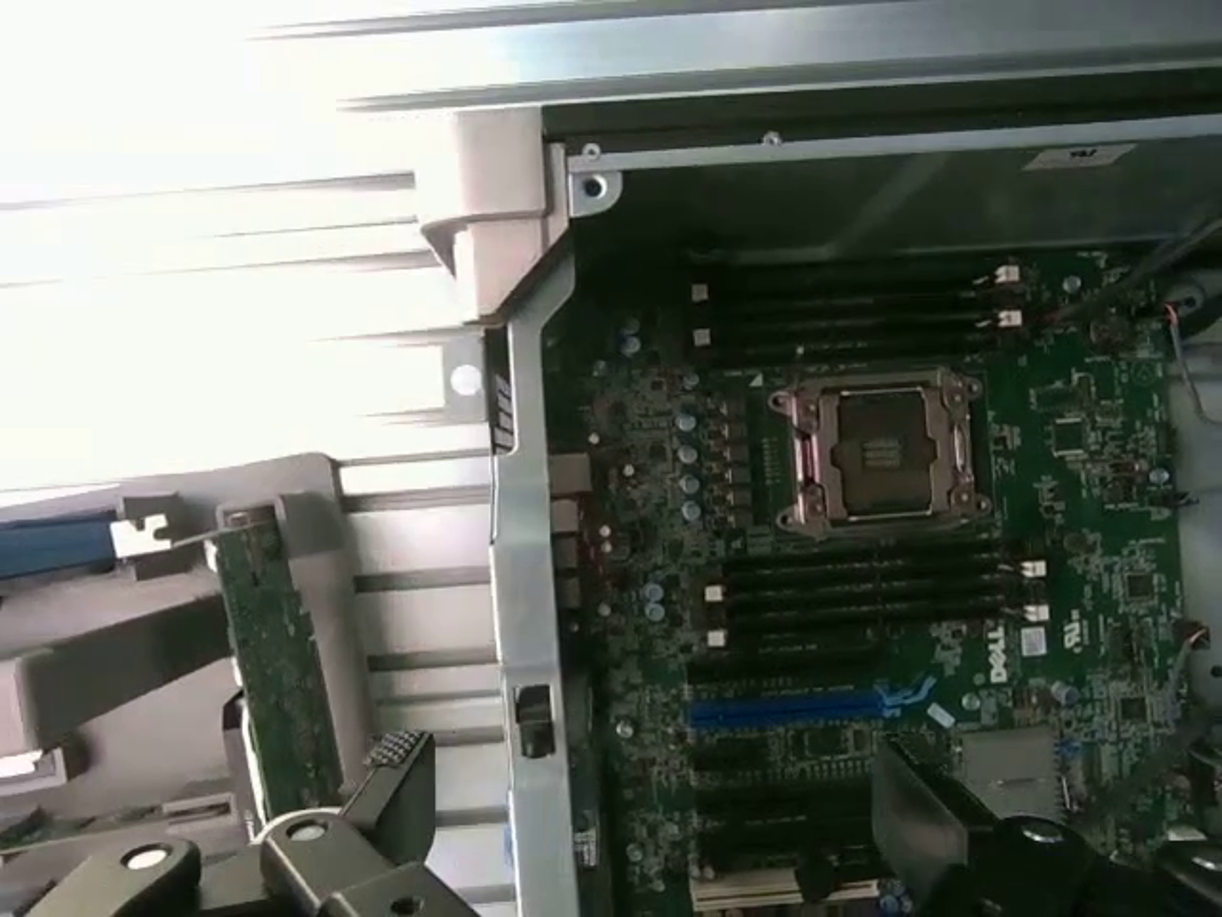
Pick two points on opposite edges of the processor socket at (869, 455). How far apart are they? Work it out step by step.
Actual span ≈ 8.4 cm
Edges: (794, 461), (971, 448)
Span in pixels = √((971 − 794)² + (461 − 448)²) = 177 px
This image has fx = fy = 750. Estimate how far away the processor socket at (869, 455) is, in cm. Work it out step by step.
Depth = focal length × actual span ÷ span in pixels = 750 × 8.4 ÷ 177 = 35.6 cm
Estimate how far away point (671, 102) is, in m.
0.206
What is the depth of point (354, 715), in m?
0.364
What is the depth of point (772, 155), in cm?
20.9
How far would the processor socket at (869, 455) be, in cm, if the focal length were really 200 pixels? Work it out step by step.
Depth = focal length × actual span ÷ span in pixels = 200 × 8.4 ÷ 177 = 9.5 cm
